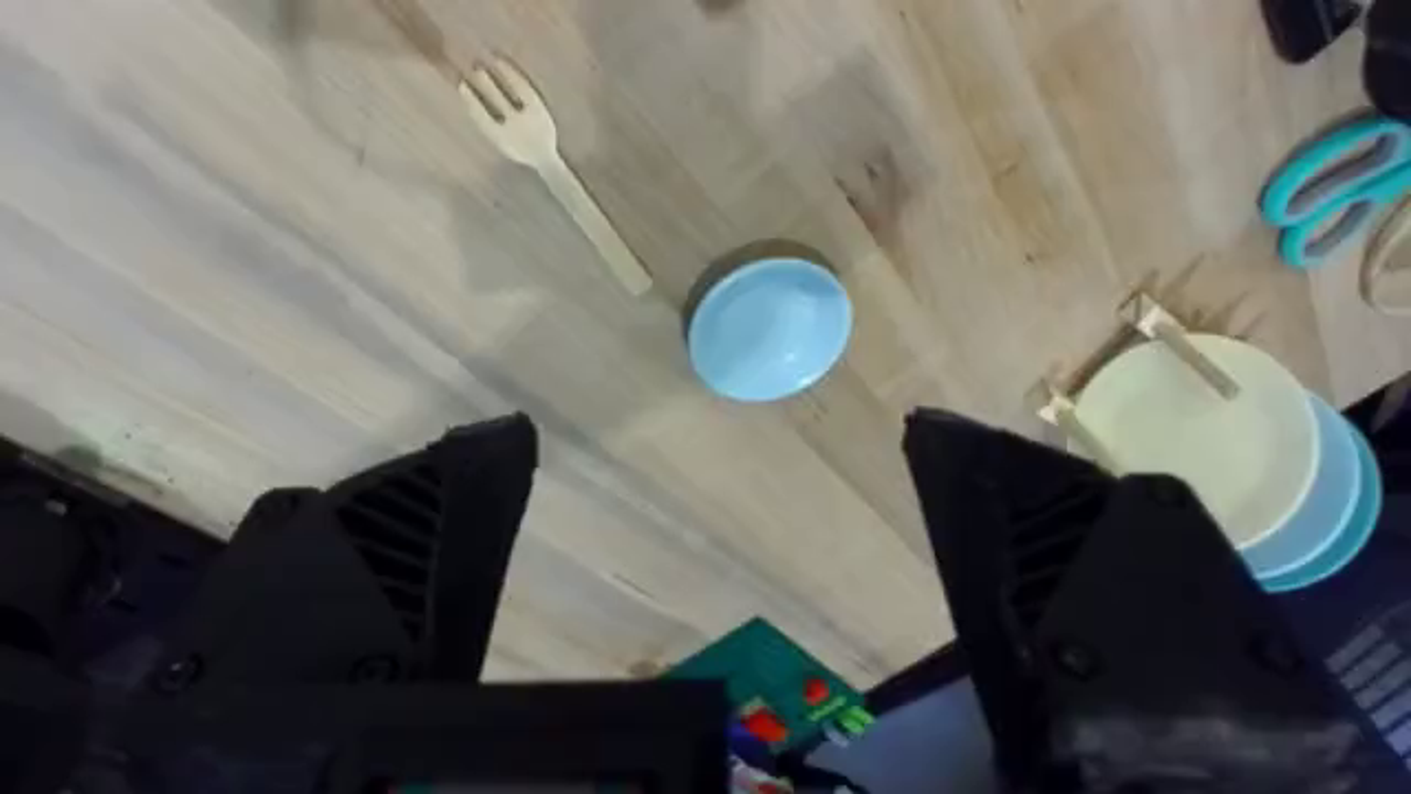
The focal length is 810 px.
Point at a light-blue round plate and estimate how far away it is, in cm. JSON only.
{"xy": [772, 318], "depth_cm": 37.6}
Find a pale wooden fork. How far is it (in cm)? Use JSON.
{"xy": [508, 106], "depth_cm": 29.8}
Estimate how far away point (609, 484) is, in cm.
42.5
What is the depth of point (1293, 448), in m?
0.370
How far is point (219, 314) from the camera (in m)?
0.324
